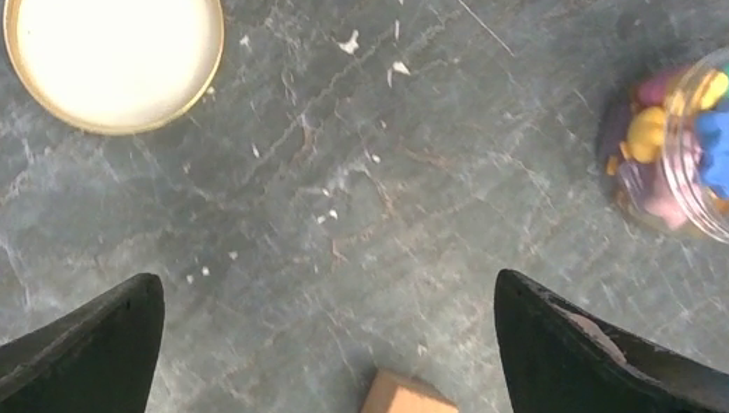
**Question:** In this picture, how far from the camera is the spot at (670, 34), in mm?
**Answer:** Its depth is about 305 millimeters.

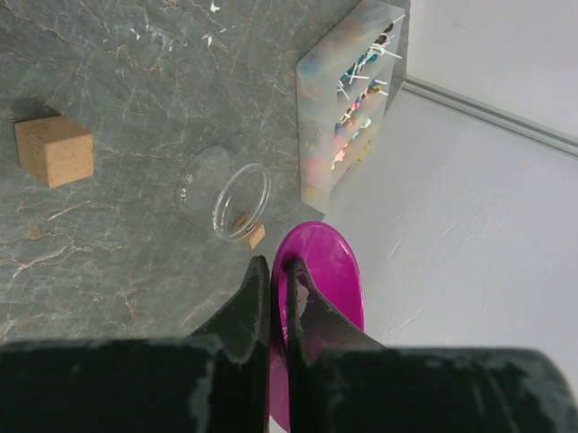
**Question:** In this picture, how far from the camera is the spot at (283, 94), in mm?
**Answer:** Its depth is about 462 millimeters.

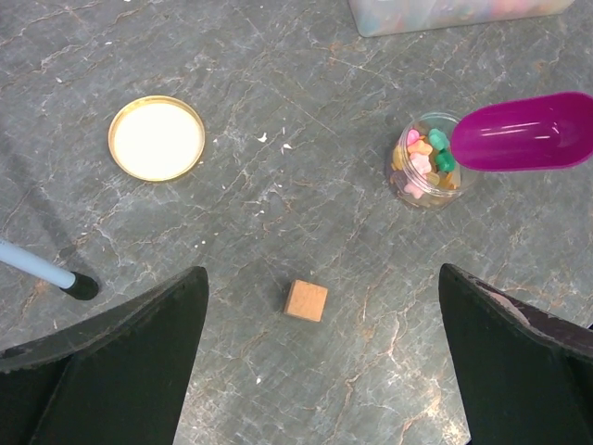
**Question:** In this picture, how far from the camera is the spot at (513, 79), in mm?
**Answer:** Its depth is about 458 millimeters.

